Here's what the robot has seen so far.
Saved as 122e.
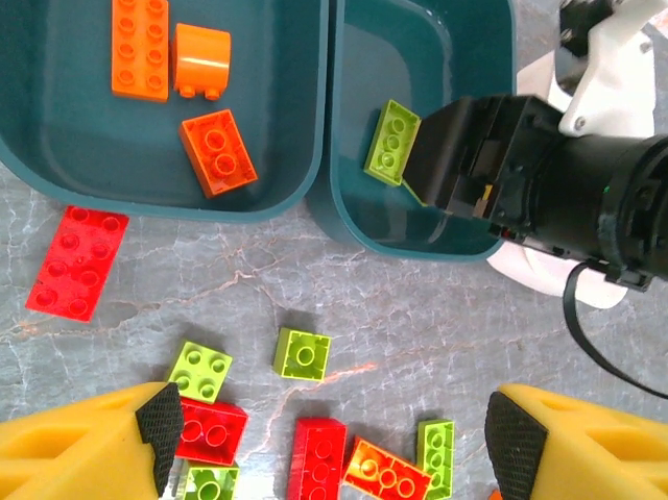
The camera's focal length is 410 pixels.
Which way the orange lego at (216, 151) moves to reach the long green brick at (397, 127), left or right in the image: right.
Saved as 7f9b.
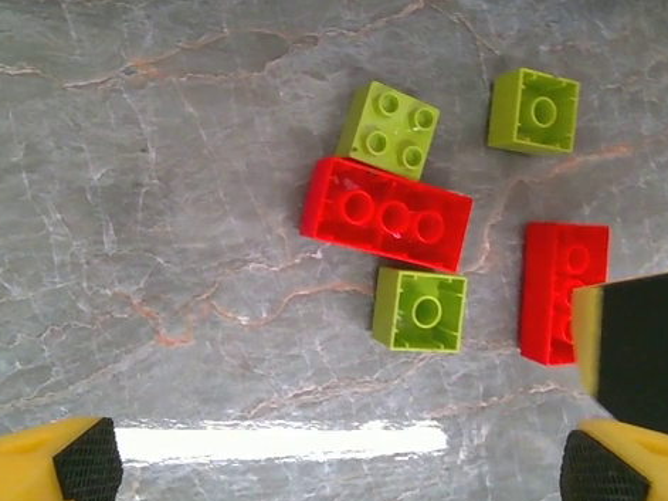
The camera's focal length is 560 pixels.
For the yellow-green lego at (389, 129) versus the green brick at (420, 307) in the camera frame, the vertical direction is up.
